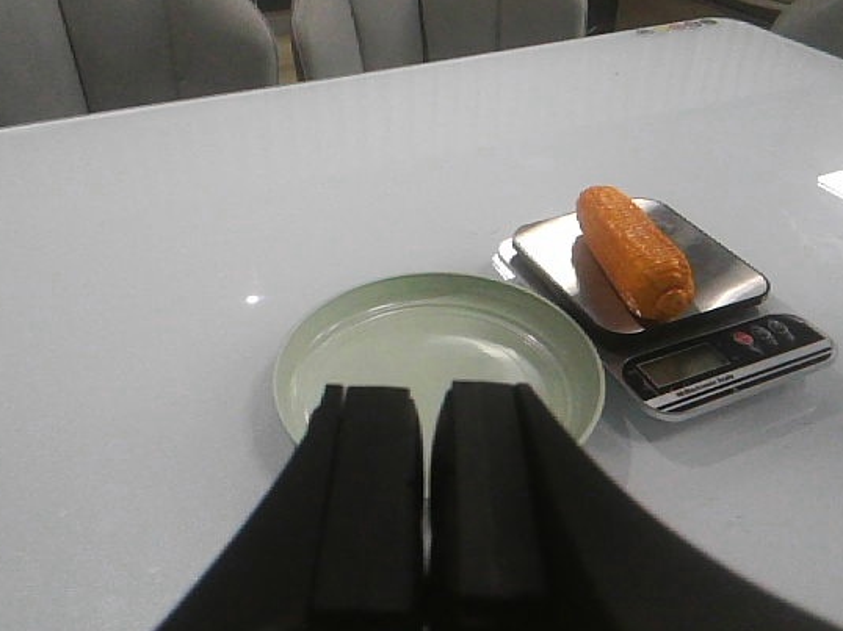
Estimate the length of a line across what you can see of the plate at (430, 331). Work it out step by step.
Physical size ≈ 19.7 cm
Edges: (276, 367), (600, 367)
Size in pixels = 600 − 276 = 324 px
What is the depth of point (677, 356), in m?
0.479
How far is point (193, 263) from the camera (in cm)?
61.1
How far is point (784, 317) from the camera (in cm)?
51.2
